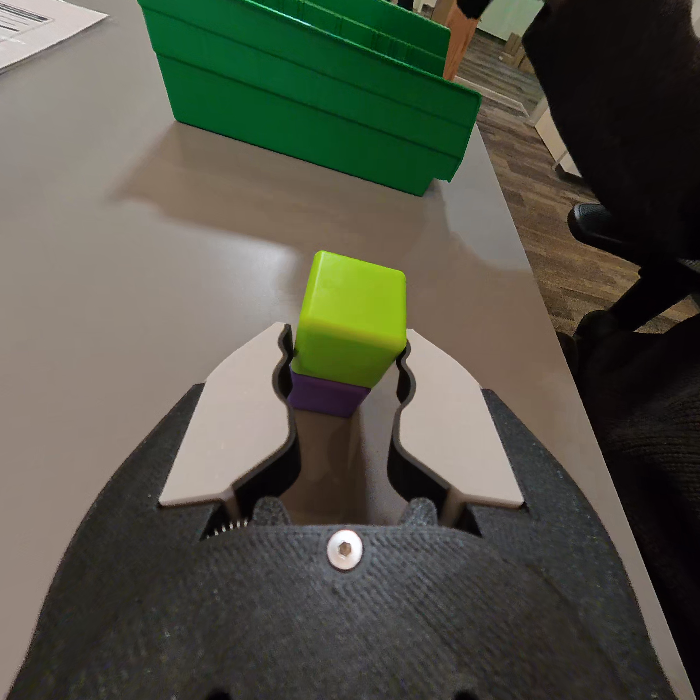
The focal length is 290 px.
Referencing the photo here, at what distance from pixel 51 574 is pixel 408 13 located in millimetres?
570

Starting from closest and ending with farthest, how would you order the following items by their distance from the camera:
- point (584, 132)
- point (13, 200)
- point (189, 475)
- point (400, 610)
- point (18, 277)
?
point (400, 610), point (189, 475), point (18, 277), point (13, 200), point (584, 132)

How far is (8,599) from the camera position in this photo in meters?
0.108

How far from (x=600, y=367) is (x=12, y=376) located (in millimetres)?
465

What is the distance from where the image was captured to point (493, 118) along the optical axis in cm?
294.1

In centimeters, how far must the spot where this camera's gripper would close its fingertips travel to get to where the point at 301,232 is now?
15.0

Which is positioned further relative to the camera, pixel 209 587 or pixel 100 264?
pixel 100 264

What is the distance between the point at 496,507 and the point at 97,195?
30.3 cm

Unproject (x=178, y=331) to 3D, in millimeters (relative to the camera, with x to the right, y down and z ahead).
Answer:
(-104, -11, 178)

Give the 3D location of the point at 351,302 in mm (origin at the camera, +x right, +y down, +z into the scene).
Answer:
(0, -18, 112)

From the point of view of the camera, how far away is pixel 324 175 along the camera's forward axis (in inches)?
12.17

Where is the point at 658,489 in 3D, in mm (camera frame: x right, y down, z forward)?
(227, 103, 217)

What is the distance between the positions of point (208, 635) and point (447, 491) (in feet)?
0.156

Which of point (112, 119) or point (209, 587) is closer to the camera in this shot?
point (209, 587)

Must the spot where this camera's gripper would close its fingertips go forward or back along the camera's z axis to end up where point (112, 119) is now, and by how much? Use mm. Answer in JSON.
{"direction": "forward", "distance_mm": 120}

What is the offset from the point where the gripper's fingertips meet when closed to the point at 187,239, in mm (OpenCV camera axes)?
(-119, -72, 73)

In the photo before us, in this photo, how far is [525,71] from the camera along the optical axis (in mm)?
4399

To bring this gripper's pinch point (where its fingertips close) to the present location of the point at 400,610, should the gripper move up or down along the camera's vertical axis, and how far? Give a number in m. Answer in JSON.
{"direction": "down", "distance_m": 0.048}

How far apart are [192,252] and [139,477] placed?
18.9 cm

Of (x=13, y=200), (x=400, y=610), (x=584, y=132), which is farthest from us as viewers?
(x=584, y=132)

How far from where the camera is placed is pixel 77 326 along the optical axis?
0.538ft

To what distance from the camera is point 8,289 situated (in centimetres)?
16.4

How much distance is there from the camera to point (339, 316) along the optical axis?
108 mm

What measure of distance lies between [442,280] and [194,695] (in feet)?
0.913

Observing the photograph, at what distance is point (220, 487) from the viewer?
0.208 feet

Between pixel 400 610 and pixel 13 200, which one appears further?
pixel 13 200

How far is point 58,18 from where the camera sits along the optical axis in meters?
0.324
